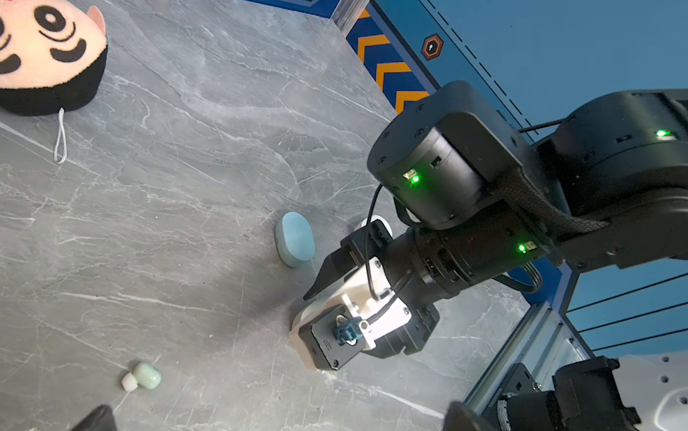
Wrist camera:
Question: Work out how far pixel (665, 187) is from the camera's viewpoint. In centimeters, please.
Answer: approx. 19.4 centimeters

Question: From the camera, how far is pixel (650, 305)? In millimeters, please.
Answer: approx. 644 millimeters

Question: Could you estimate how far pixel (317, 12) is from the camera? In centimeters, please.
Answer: approx. 80.8 centimeters

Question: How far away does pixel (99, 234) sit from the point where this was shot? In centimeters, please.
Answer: approx. 26.3 centimeters

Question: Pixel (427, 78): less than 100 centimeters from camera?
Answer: yes

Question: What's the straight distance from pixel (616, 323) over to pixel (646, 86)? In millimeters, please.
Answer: approx. 362 millimeters

